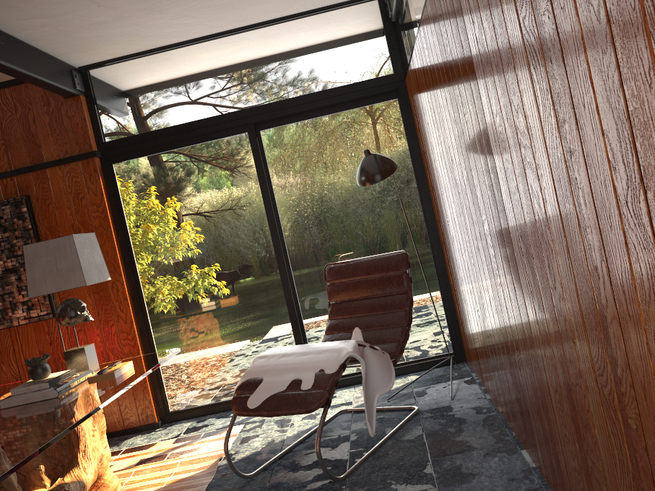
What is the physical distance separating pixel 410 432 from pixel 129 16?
284 centimetres

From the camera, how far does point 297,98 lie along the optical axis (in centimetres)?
438

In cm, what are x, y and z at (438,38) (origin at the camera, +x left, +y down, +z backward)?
(-46, -85, -262)

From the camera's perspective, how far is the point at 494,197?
221 centimetres

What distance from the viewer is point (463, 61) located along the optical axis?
2206mm

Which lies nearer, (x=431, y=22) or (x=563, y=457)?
(x=563, y=457)

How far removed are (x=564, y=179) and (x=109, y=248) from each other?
3669 mm

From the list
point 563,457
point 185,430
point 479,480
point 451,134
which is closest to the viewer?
point 563,457

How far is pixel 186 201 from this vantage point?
4.48 meters

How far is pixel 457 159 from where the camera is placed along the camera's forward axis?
283 centimetres

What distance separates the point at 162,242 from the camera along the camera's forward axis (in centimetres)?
450

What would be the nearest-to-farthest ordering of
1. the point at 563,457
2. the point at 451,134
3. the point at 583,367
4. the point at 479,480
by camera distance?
the point at 583,367, the point at 563,457, the point at 479,480, the point at 451,134

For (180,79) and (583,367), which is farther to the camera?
(180,79)

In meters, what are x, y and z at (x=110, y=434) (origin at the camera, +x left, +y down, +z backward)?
(1.52, 1.32, -4.50)

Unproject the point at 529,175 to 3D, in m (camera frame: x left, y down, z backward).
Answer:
(-0.53, -0.18, -1.68)

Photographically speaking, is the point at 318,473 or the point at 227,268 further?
the point at 227,268

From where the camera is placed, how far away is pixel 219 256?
4.48 m

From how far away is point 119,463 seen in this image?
152 inches

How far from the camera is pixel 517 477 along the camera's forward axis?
2.52 meters

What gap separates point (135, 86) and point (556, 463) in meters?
3.63

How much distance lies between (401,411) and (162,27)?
2.78 metres

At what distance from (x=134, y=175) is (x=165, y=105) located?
54 cm

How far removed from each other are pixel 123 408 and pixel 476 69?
3545 mm
